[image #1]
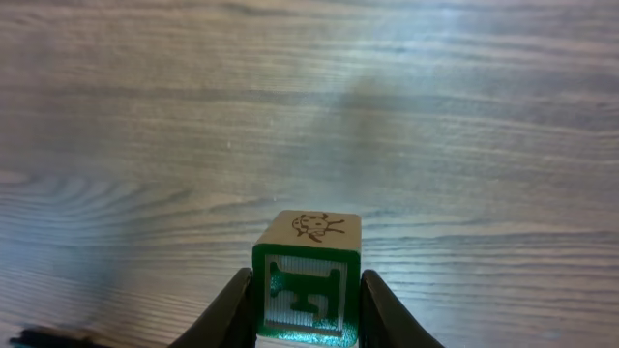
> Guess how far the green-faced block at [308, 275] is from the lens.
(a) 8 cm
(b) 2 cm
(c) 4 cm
(a) 8 cm
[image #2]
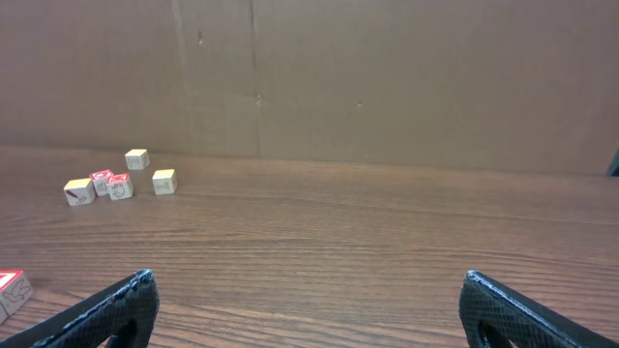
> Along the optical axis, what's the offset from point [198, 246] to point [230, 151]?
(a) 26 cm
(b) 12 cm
(a) 26 cm
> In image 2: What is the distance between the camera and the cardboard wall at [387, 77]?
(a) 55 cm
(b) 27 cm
(a) 55 cm
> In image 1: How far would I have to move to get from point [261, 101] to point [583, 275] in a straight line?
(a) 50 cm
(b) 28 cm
(b) 28 cm
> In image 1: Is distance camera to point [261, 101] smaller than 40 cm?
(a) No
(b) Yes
(b) Yes
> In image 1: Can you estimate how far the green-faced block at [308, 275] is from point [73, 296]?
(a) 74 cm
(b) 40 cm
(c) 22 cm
(b) 40 cm
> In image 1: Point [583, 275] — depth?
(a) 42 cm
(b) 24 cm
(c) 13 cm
(b) 24 cm
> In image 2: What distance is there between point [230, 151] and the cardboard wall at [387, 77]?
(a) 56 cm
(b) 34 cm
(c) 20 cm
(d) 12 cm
(b) 34 cm
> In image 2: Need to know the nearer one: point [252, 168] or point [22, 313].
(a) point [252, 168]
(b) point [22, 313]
(b) point [22, 313]
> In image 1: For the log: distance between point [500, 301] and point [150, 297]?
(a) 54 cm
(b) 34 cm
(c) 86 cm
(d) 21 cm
(b) 34 cm
